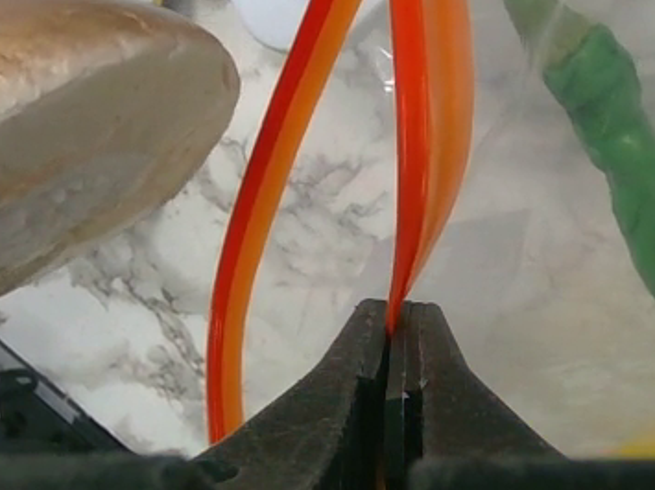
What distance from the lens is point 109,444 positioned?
1.823 feet

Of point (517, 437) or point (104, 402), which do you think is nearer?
point (517, 437)

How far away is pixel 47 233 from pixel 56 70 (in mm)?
43

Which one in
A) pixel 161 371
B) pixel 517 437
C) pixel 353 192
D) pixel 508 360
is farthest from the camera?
pixel 161 371

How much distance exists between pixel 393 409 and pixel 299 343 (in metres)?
0.363

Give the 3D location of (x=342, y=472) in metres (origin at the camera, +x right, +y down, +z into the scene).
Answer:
(0.002, 0.022, 0.077)

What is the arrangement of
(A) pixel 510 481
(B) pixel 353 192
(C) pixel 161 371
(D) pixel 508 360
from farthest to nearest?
(C) pixel 161 371 > (B) pixel 353 192 > (D) pixel 508 360 > (A) pixel 510 481

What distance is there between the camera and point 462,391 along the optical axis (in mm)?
98

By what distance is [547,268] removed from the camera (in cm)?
37.4

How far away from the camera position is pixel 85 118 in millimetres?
116

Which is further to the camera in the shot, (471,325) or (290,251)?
(290,251)

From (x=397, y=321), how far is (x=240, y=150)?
39.4 centimetres

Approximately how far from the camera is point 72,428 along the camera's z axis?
57.8 centimetres

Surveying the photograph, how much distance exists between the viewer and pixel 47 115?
0.109 metres

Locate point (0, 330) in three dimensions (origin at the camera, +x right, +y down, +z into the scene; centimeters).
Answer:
(-24.8, 6.5, 65.4)

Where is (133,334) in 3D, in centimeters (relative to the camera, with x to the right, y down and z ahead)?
(-12.6, 5.9, 55.5)

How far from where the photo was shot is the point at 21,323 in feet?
2.097

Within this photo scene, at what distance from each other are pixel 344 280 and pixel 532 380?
12.5 centimetres

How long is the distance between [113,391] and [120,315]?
5.0 cm

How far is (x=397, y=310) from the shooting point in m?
0.136

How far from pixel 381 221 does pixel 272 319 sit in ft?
0.302

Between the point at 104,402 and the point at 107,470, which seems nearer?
the point at 107,470

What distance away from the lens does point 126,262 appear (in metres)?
0.571
